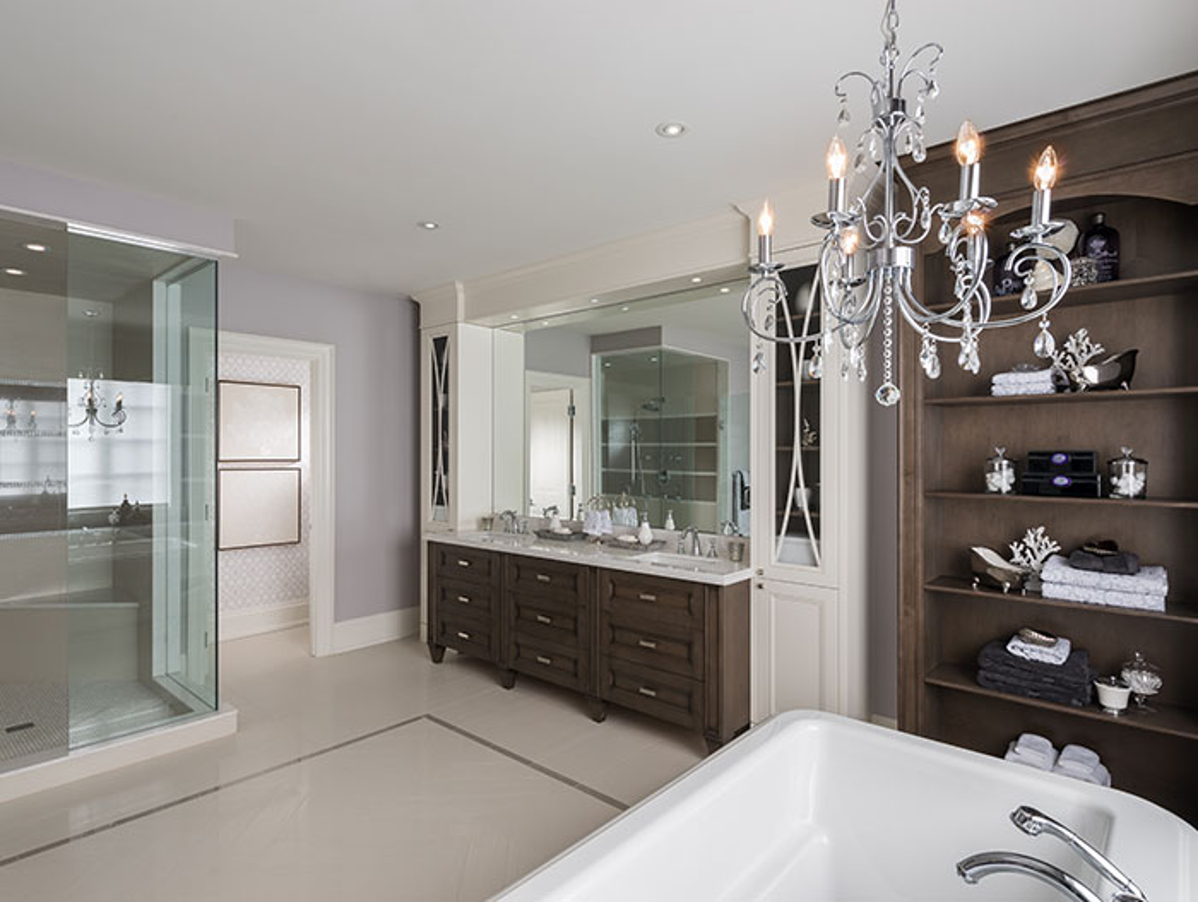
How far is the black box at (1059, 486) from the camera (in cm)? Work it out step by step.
Edges: (1018, 484), (1100, 487)
Physical size: about 30.1 cm
Size in pixels = sqrt((1100 - 1018)^2 + (487 - 484)^2) = 82 px
Focal length: about 700 px
Distance from the camera = focal length * physical size / size in pixels = 700 * 30.1 / 82 = 257.0 cm
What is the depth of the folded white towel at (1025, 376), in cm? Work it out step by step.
Edges: (992, 377), (1052, 374)
Physical size: about 22.5 cm
Size in pixels = sqrt((1052 - 992)^2 + (377 - 374)^2) = 60 px
Distance from the camera = focal length * physical size / size in pixels = 700 * 22.5 / 60 = 262.5 cm
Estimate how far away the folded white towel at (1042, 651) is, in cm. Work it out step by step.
Edges: (1005, 647), (1071, 652)
Physical size: about 24.3 cm
Size in pixels = sqrt((1071 - 1005)^2 + (652 - 647)^2) = 66 px
Distance from the camera = focal length * physical size / size in pixels = 700 * 24.3 / 66 = 257.7 cm
